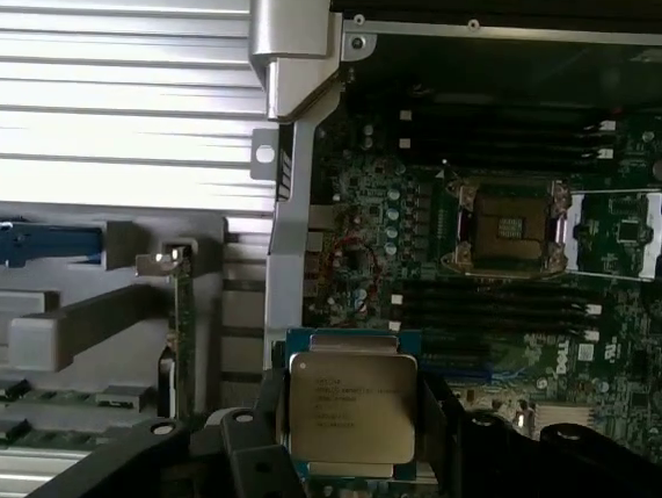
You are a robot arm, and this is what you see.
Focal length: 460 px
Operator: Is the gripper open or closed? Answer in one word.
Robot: Closed
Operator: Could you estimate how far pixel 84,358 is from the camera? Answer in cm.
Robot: 37 centimetres
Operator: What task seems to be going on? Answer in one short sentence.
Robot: A robot gripper seems to be installing a CPU in a computer.
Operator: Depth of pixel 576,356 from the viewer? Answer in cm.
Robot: 37 centimetres
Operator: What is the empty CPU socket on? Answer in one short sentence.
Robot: The empty CPU socket is on the green motherboard.
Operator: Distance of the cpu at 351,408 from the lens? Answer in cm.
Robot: 13 centimetres
